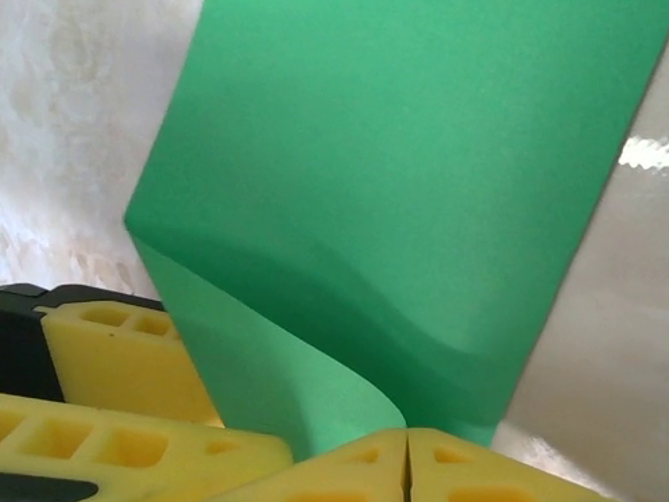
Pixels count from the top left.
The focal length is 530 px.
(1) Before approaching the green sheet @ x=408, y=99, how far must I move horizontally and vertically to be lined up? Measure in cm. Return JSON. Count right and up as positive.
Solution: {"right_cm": 0.0, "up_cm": 5.5}
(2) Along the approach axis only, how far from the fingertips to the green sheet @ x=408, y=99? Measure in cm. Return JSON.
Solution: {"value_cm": 3.5}
